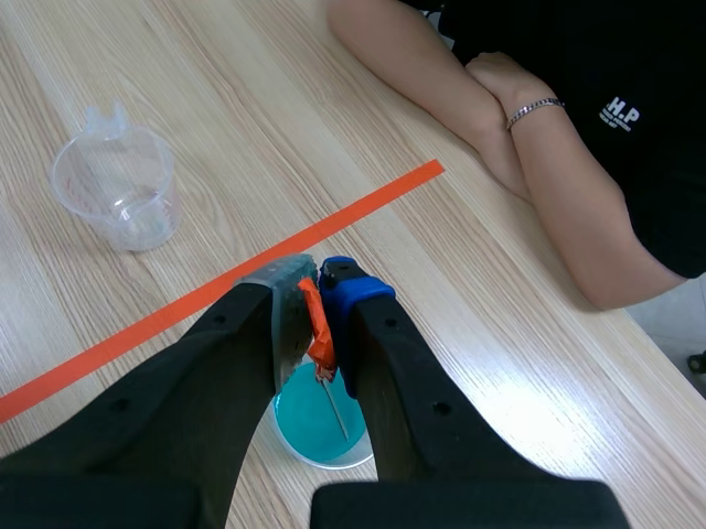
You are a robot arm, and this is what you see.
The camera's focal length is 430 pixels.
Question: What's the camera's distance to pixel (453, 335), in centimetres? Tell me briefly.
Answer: It's roughly 43.8 cm from the lens.

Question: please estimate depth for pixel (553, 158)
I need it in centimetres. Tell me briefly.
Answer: About 45.1 cm from the camera.

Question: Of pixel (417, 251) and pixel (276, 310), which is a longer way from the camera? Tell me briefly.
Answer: The more distant is pixel (417, 251).

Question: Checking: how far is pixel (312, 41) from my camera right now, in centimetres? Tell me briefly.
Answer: About 55.7 cm from the camera.

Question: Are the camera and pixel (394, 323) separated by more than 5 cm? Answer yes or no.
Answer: yes

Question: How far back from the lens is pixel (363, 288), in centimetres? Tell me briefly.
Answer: Depth: 10.5 cm.

